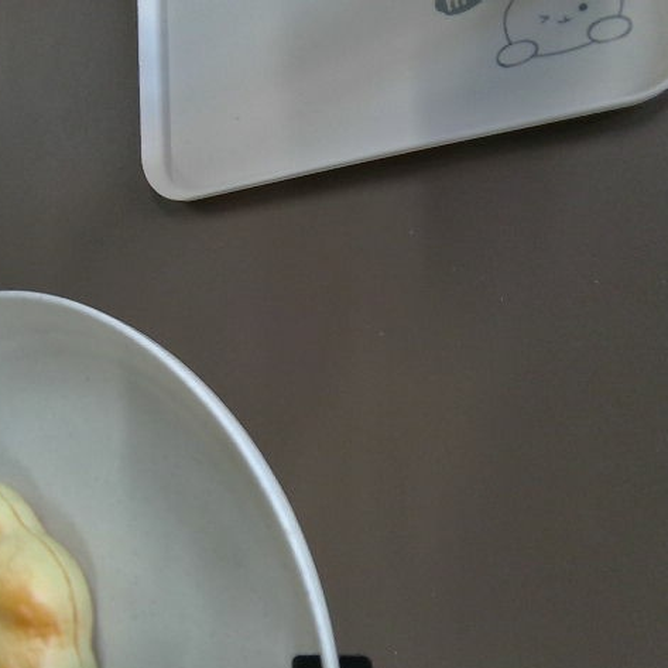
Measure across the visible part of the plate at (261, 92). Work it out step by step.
True size ~ 28.8 cm
Edge pixels: (141, 99), (644, 99)
Size in the image = 644 - 141 = 503 px
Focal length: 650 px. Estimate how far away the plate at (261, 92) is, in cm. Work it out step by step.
Depth = focal length * true size / size in the image = 650 * 28.8 / 503 = 37.2 cm
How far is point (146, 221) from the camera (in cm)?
43.0
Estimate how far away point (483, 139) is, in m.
0.330
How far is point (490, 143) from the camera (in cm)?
32.8
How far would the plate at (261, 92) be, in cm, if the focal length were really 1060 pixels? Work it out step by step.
Depth = focal length * true size / size in the image = 1060 * 28.8 / 503 = 60.7 cm
